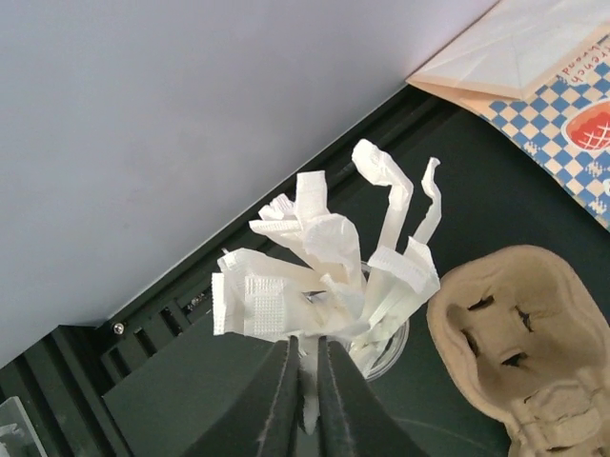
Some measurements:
Operator: Please tell me whether point 229,249 or point 173,146 is farther from the camera.
Robot: point 229,249
Operator: Depth to point 90,144, please. Use m. Roughly is fine.
Robot: about 0.21 metres
Operator: When you look at this picture and think about how far things are from the camera, which would you say is nearer, point 12,277 or point 268,248?
Robot: point 12,277
Operator: between point 283,27 and point 515,19 which is further from camera
Robot: point 515,19
